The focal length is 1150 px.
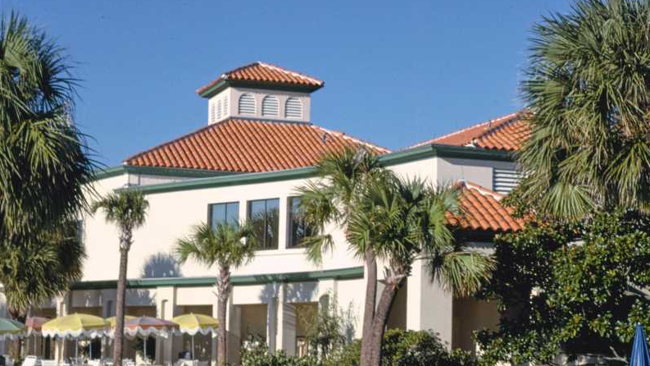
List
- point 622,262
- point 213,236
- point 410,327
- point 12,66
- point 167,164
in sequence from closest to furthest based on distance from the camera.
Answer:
point 12,66 → point 622,262 → point 410,327 → point 213,236 → point 167,164

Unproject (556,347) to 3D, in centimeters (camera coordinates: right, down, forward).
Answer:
(515, 366, 2567)

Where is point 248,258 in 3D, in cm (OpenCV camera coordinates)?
(-248, 246, 3715)

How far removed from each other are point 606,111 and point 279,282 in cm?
1928

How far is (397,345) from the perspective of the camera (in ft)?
93.7

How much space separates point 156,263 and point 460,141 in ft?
39.0

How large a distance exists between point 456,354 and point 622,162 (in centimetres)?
1105

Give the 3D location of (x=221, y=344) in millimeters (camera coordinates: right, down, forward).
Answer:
(-3243, 5060, 35815)

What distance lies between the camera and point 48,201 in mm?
18830

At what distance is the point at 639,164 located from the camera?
721 inches

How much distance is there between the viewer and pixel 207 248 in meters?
36.3

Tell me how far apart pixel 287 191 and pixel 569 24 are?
60.5ft

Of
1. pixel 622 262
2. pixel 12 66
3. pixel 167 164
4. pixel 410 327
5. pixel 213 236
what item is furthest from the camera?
pixel 167 164

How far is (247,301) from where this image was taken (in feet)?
124

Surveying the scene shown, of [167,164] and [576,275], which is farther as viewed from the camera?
[167,164]

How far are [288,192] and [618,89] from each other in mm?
19134

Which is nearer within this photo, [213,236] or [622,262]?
[622,262]

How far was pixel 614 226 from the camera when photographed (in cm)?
2516

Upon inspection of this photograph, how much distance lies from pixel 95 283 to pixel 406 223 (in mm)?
21877

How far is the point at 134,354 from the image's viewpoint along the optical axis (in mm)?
45731

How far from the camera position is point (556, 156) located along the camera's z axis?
796 inches

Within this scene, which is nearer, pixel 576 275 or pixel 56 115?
pixel 56 115

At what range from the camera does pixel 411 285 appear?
30.8 m
